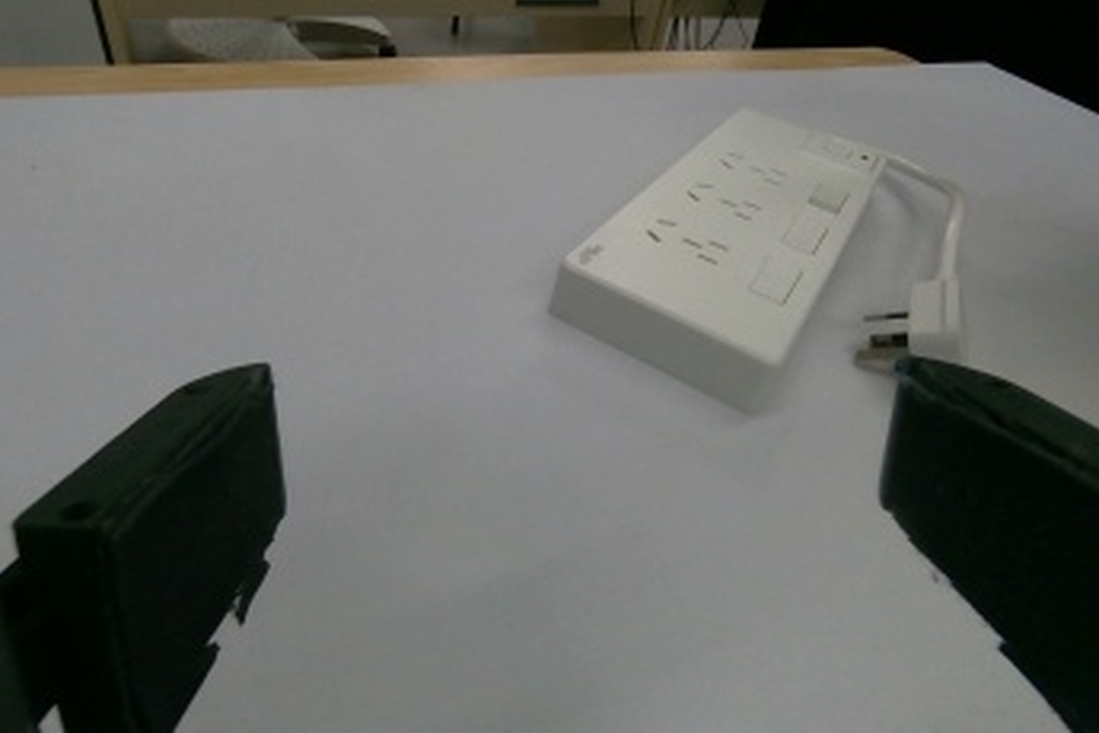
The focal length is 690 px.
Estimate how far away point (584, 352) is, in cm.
25.4
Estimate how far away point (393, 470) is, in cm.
20.4
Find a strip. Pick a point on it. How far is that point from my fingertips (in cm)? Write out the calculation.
Where the fingertips would meet: at (568, 396), depth: about 11.4 cm
Strip: at (718, 253), depth: about 27.2 cm
Ahead = object depth - fingertip depth = 27.2 - 11.4 = 15.8 cm
Right of the fingertips: about 7.2 cm
Down from the fingertips: about -4.6 cm
Straight-line distance = sqrt(ahead^2 + right^2 + down^2) = sqrt(15.8^2 + 7.2^2 + (-4.6)^2) = 18.0 cm
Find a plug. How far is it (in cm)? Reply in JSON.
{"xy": [915, 320], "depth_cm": 24.7}
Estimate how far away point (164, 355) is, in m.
0.226
